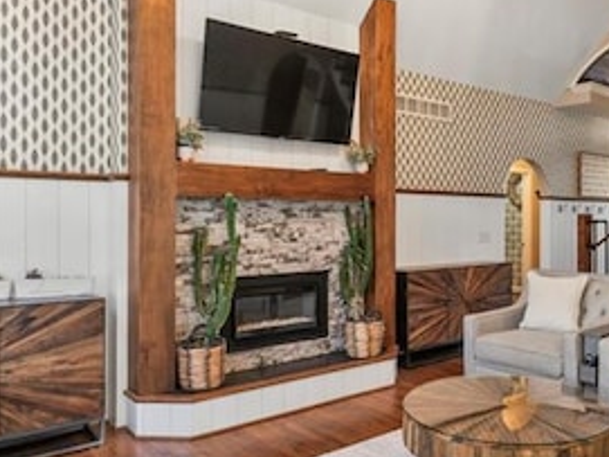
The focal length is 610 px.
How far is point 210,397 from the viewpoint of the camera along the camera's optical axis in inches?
159

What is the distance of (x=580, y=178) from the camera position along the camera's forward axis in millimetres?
7395

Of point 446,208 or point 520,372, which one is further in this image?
point 446,208

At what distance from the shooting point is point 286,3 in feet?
15.8

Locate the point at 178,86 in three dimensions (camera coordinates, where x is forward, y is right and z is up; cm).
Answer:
(442, -82, 98)

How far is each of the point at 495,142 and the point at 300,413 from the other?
3818 mm

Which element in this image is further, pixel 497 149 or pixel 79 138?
pixel 497 149

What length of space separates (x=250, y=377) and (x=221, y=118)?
183 centimetres

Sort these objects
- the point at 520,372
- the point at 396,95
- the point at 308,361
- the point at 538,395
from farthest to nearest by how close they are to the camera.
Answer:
the point at 396,95 > the point at 308,361 > the point at 520,372 > the point at 538,395

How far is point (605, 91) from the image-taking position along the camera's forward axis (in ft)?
23.2

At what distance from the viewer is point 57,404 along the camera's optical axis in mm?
3859

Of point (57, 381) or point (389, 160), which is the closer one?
point (57, 381)

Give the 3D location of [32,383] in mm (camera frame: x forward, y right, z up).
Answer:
(3779, -1462, -864)

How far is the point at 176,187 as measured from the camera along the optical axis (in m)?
4.12

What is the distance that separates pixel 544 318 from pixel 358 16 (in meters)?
2.94

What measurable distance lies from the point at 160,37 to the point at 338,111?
151cm

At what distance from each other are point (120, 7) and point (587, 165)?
596cm

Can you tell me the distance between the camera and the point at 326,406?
4.42 meters

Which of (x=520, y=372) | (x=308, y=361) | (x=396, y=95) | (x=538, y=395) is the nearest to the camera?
(x=538, y=395)

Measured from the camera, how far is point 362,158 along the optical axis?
195 inches

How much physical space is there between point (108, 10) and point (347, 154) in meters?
1.97

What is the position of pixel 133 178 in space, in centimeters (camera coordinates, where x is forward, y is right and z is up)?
(410, -102, 32)

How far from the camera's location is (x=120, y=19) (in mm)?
4231
